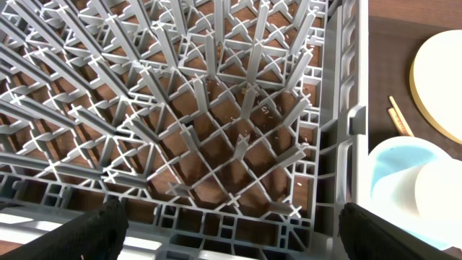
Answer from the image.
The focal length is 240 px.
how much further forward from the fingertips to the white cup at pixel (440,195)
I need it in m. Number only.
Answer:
0.088
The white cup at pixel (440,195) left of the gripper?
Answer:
No
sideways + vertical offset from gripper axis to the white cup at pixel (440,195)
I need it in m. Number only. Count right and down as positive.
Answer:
0.183, 0.069
